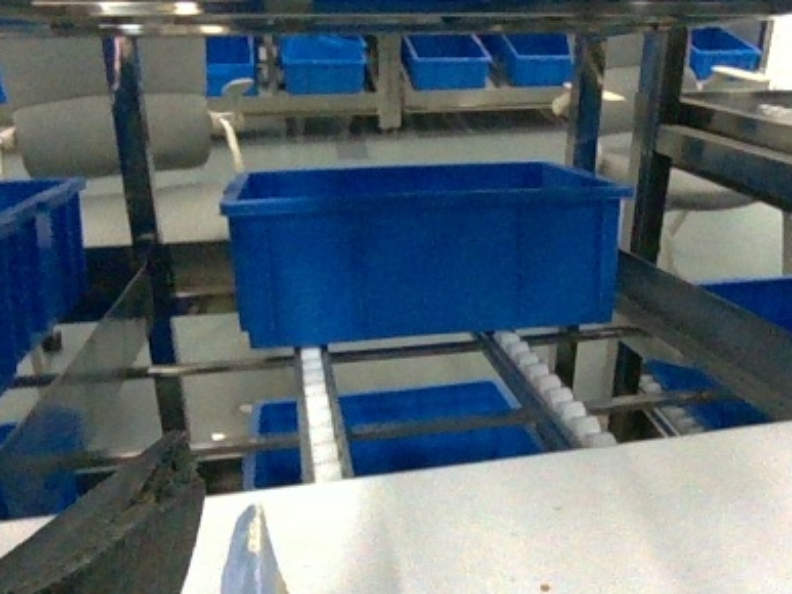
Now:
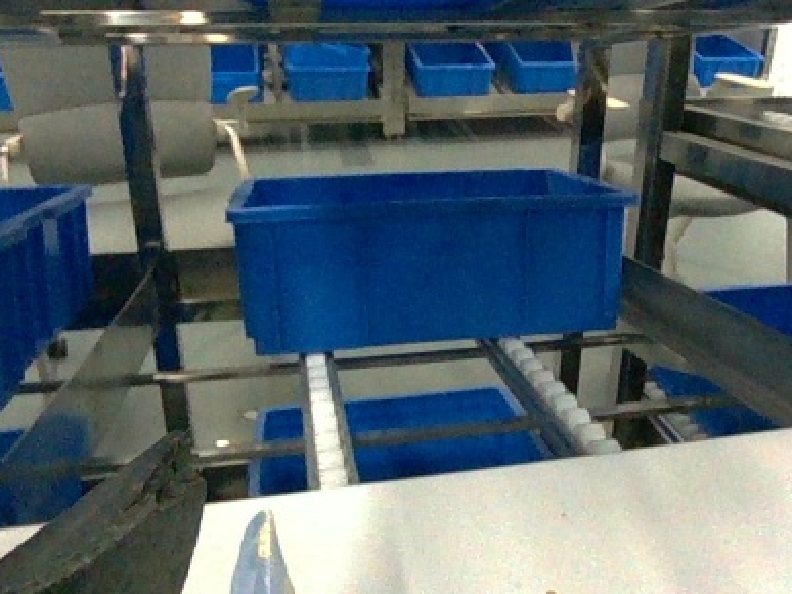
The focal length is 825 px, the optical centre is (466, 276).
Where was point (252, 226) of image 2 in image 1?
[247, 219]
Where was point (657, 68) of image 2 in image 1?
[654, 61]
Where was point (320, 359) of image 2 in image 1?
[315, 352]
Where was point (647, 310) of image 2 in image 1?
[643, 303]
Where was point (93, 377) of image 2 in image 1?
[87, 371]
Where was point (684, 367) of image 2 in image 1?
[680, 361]
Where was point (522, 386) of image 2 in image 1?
[518, 379]
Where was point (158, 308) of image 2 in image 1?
[152, 301]
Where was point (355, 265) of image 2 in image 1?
[350, 258]
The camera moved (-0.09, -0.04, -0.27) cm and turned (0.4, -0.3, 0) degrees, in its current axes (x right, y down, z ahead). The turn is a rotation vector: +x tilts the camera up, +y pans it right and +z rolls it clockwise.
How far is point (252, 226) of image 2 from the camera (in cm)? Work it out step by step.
In image 1: (247, 219)
Lens distortion: small
With the camera's turn undone = (247, 219) rotated by (-0.4, 0.3, 0) degrees = (252, 225)
Disparity in y = 225 − 226 = -1 px, too small to triangulate
Depth ≈ 87.3 cm
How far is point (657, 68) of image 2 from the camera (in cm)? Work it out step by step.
In image 1: (654, 61)
Lens distortion: small
With the camera's turn undone = (654, 61) rotated by (-0.4, 0.3, 0) degrees = (658, 67)
Disparity in x = 658 − 657 = 1 px, too small to triangulate
Depth ≈ 110.6 cm
